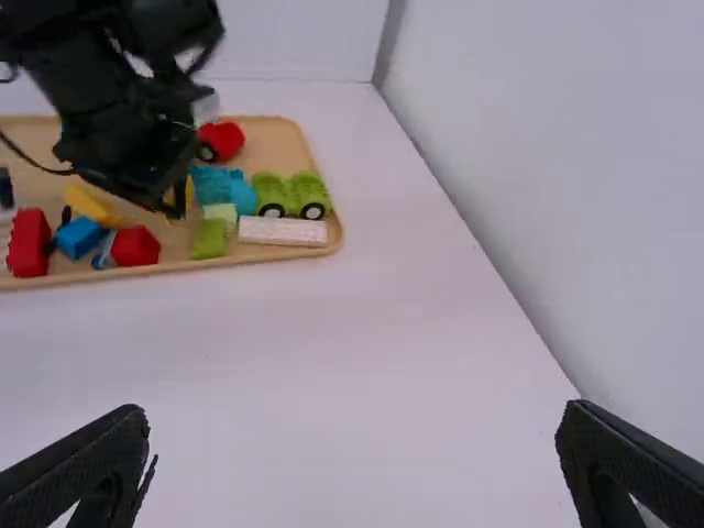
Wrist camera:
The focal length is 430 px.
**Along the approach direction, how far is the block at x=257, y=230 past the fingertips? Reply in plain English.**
Something like 369 mm.

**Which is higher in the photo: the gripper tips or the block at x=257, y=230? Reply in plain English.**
The block at x=257, y=230 is higher in the photo.

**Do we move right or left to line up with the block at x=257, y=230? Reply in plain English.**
Left, as far as I can tell.

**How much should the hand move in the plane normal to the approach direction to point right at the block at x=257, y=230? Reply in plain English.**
Move 106 mm to the left and 94 mm down.

